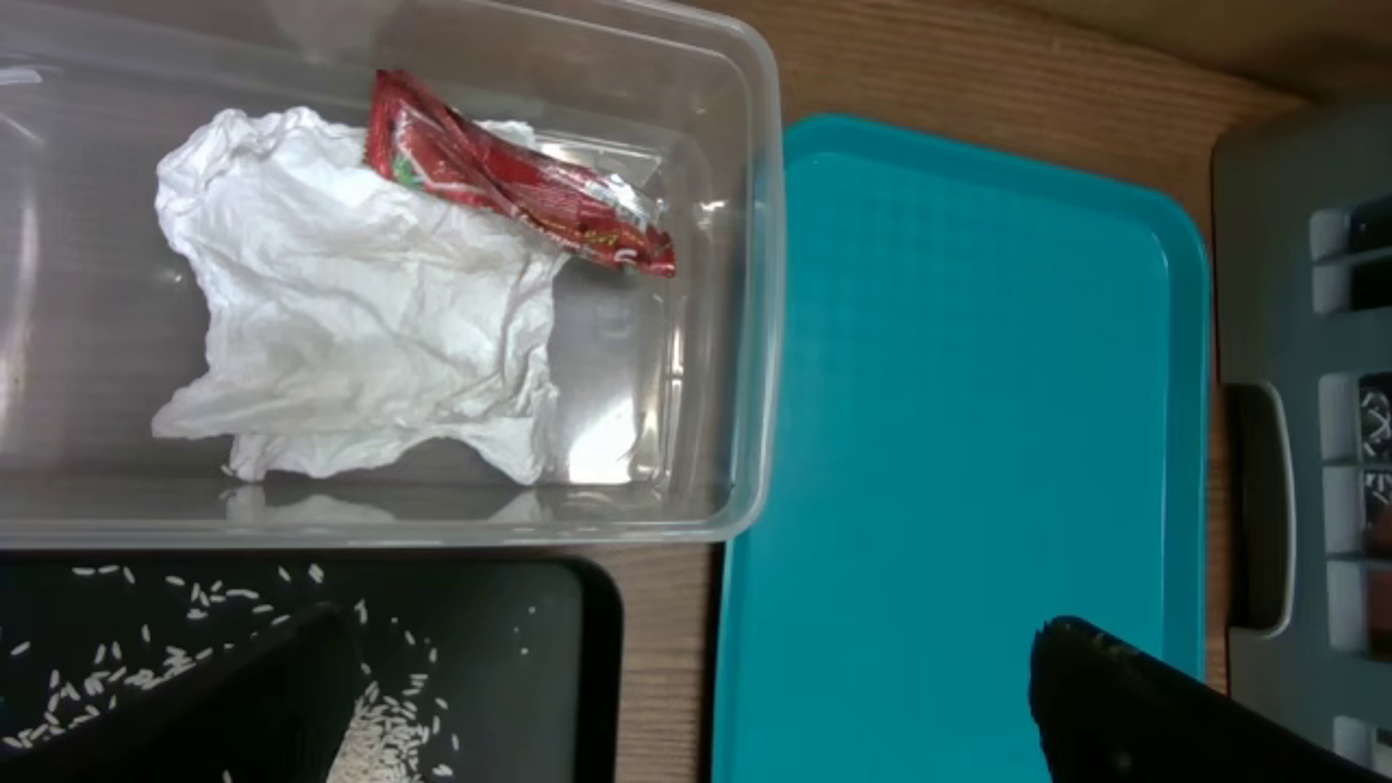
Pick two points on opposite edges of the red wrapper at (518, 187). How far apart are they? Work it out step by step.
Real size ≈ 13.3 cm
Endpoints: (371, 113), (676, 267)
Size in pixels = √((676 − 371)² + (267 − 113)²) = 342 px
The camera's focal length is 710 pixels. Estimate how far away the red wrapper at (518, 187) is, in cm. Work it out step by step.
Depth = focal length × real size / size in pixels = 710 × 13.3 / 342 = 27.6 cm
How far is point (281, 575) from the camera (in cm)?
28.6
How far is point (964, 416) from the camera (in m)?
0.39
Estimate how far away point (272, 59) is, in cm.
28.7
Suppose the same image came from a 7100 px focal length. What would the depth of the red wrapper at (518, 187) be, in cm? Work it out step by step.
Depth = focal length × real size / size in pixels = 7100 × 13.3 / 342 = 276.1 cm
